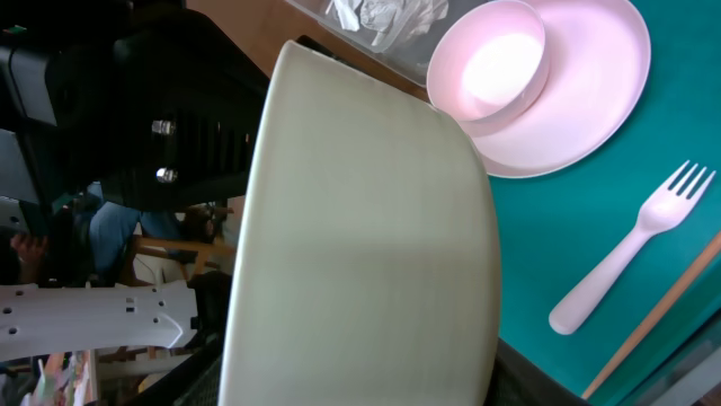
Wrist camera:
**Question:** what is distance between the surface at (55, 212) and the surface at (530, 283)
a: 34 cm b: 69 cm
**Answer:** a: 34 cm

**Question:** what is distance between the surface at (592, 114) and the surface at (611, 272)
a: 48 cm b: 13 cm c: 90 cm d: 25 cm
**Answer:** b: 13 cm

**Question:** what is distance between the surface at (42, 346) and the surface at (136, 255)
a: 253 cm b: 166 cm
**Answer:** b: 166 cm

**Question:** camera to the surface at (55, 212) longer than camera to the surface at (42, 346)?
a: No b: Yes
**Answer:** a: No

